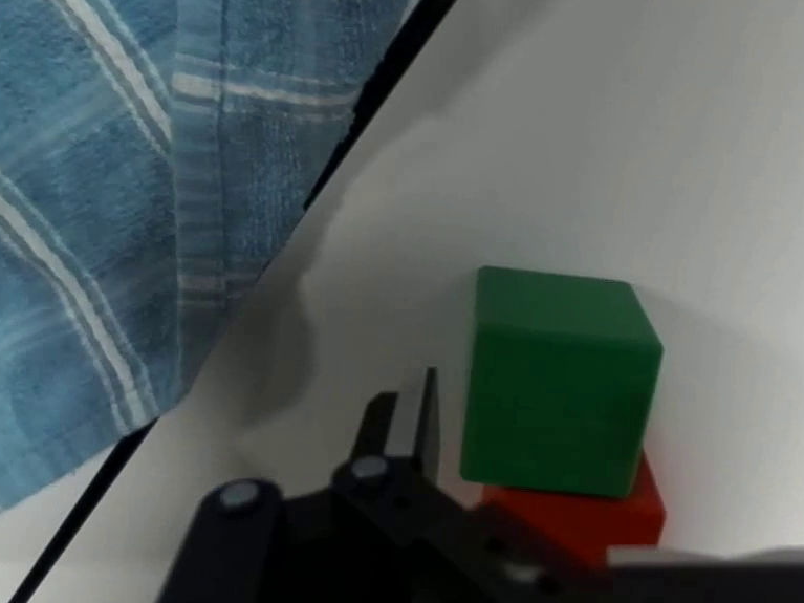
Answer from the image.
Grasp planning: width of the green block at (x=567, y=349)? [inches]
1.9 inches

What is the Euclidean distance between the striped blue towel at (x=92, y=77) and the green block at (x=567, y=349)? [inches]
6.1 inches

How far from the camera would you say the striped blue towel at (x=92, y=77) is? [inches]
8.1 inches

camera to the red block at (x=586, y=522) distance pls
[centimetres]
20.6 centimetres

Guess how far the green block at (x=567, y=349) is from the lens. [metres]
0.186 metres

